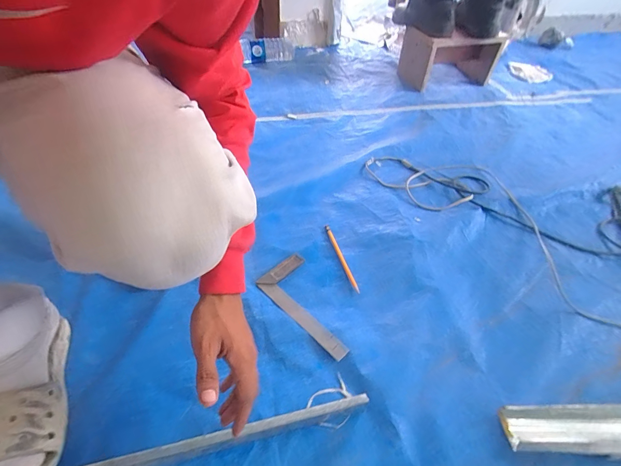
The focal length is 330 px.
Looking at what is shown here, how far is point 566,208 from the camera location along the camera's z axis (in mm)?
791

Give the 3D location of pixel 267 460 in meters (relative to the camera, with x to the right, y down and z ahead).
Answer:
(-0.056, 0.292, 0.428)

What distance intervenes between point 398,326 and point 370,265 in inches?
5.19

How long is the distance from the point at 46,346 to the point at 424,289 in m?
0.592

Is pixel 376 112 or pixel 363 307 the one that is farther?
pixel 376 112

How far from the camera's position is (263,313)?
0.560 meters

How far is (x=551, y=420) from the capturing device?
0.453 m

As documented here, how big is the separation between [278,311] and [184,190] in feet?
1.282

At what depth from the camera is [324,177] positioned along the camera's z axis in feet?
2.729

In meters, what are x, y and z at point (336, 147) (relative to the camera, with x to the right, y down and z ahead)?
(0.072, -0.239, 0.931)

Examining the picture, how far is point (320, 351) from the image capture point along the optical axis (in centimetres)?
52.3

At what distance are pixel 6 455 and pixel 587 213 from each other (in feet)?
3.655

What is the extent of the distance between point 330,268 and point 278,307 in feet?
0.427

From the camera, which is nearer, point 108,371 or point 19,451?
point 19,451

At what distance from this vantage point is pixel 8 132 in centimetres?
24.1

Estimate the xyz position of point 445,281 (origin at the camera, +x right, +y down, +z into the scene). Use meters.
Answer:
(0.253, 0.090, 0.625)

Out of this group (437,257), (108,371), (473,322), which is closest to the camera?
(108,371)

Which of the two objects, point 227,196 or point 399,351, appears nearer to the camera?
point 227,196

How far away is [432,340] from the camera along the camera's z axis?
0.543 metres

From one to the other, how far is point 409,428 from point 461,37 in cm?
118.7

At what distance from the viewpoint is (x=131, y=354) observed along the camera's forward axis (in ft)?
1.668

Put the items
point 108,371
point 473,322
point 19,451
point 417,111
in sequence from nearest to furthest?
point 19,451, point 108,371, point 473,322, point 417,111

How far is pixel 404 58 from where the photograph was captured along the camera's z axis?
119.1cm
